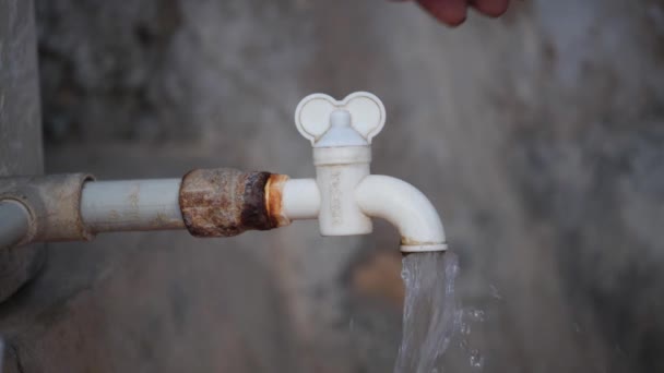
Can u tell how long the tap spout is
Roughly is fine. ~50 millimeters
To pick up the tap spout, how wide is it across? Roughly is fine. ~20 millimeters
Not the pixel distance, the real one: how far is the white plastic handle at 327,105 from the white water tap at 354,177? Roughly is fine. ~41 millimeters
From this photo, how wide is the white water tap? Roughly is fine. ~68 millimeters
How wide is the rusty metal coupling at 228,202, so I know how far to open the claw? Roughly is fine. ~32 millimeters
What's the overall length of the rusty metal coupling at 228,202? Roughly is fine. ~48 millimeters
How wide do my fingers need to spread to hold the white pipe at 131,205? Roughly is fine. ~24 millimeters
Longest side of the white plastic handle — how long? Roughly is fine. ~43 millimeters
